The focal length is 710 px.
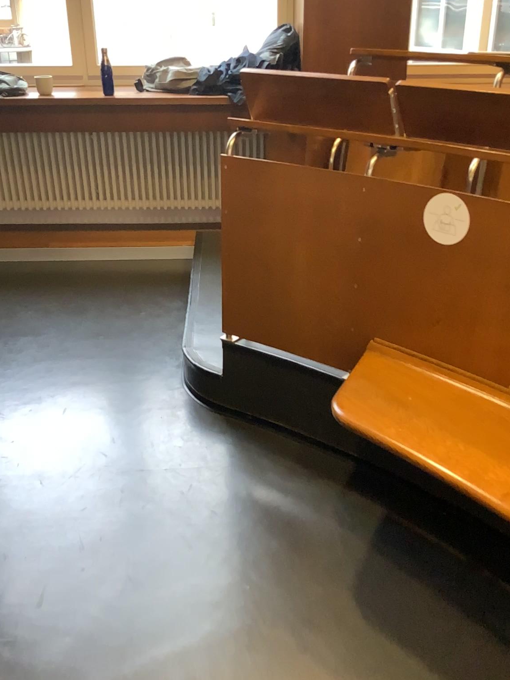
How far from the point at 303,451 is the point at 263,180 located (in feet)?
3.18

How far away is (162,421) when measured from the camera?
2750 millimetres

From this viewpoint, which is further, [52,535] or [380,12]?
[380,12]

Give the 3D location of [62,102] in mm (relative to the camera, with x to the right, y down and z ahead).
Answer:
(-1111, -1367, 4113)

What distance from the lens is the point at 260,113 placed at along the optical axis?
2330mm

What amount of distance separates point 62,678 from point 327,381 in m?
1.21

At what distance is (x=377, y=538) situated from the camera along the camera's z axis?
2.13 m

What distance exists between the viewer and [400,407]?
74.7 inches

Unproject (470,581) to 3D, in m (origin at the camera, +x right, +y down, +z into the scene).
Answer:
(0.60, 0.67, 1.97)

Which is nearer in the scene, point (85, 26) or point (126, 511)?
point (126, 511)

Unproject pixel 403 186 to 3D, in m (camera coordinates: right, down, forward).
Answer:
(0.43, -0.44, 2.02)

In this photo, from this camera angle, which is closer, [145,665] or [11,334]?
[145,665]

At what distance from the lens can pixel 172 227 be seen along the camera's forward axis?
15.4 feet

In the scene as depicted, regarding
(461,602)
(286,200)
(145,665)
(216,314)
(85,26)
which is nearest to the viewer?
(145,665)

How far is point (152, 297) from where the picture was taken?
154 inches

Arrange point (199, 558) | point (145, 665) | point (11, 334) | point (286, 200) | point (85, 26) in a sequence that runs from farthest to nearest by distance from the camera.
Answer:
point (85, 26) > point (11, 334) > point (286, 200) > point (199, 558) > point (145, 665)

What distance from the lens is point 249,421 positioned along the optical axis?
2.72m

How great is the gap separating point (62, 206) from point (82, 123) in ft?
2.16

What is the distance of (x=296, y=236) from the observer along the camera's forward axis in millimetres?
2288

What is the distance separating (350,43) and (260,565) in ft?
9.93

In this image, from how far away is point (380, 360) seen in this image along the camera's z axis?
2.11 metres

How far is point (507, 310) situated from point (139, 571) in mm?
1247

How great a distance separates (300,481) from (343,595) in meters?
0.53
